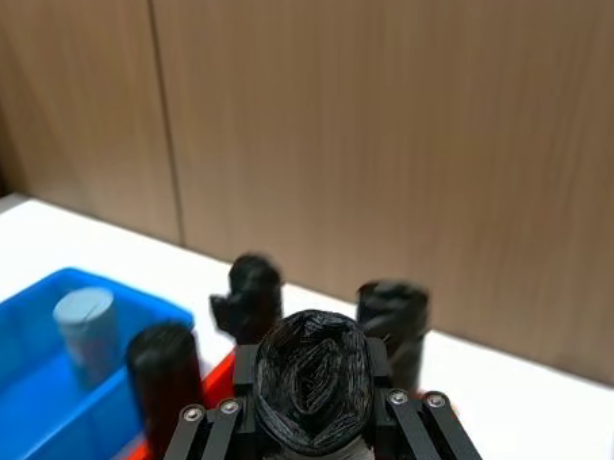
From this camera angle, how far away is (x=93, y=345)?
0.46 m

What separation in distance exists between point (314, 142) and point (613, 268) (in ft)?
0.94

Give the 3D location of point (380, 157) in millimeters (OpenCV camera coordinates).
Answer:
(70, -69, 504)

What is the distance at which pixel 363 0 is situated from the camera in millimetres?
446

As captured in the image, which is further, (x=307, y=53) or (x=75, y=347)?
(x=307, y=53)

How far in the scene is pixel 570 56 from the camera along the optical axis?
1.272 feet

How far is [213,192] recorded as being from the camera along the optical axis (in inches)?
25.10

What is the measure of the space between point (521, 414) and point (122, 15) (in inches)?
22.68

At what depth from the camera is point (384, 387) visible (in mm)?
148

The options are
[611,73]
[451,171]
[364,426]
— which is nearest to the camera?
[364,426]

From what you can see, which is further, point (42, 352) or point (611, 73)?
point (42, 352)

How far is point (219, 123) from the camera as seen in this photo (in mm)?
586

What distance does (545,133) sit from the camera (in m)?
0.42

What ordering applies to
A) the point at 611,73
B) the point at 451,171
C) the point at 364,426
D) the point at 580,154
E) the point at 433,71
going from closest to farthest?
the point at 364,426, the point at 611,73, the point at 580,154, the point at 433,71, the point at 451,171

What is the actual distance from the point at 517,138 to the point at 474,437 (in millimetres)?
247

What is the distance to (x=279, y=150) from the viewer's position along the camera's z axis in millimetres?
561

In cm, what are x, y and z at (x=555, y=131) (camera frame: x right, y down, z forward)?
(19.5, -7.8, 41.7)

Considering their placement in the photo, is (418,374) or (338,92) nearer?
(418,374)

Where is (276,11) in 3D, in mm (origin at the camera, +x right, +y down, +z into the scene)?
(-29, -208, 492)

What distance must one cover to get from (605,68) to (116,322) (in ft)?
1.47

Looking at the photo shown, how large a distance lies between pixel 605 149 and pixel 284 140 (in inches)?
11.53

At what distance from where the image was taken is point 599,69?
382 millimetres

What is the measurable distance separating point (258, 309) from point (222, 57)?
0.980 ft
